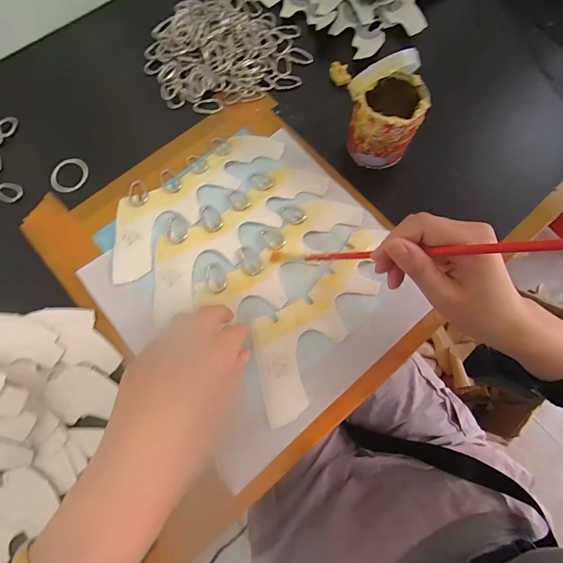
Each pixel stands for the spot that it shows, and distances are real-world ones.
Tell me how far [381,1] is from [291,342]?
0.459 metres

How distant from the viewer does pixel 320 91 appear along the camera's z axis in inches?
16.56

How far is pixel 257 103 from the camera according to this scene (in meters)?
0.413

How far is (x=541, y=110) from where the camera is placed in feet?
1.496

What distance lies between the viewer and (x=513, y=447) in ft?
3.471

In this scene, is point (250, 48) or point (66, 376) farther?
point (250, 48)

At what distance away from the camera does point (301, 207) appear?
0.362m

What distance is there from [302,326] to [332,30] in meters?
0.405

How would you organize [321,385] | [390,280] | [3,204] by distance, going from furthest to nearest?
[3,204]
[321,385]
[390,280]

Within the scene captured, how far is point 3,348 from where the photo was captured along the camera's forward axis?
0.304 meters

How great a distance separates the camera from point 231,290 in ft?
1.104

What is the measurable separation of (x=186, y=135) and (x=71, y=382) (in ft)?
0.958

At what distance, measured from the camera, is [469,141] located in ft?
1.879

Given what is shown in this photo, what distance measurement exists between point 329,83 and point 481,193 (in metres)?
0.353

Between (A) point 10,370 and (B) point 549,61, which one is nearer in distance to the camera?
(A) point 10,370

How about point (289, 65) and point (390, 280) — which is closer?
point (390, 280)

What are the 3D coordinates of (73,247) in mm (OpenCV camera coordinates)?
(-217, -36, 354)

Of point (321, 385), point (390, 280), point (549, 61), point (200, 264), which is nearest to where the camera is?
point (390, 280)

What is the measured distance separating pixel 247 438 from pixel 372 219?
0.805 ft

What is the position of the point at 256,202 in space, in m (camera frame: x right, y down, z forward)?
(-0.027, -0.085, 0.367)

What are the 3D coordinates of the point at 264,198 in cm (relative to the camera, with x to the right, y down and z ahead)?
(-1.8, -9.0, 36.8)

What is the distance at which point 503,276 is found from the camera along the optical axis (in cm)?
23.2

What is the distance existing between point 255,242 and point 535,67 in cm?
44.1
